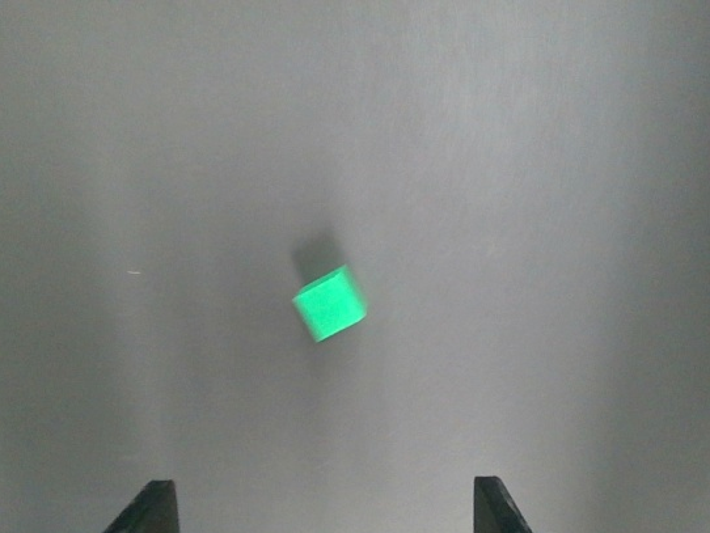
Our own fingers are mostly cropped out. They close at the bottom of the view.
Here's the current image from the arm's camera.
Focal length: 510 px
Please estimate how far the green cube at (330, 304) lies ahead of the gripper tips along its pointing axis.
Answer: That'd be 0.194 metres.
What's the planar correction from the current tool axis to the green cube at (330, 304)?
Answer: It's 0.010 metres to the left and 0.056 metres up.
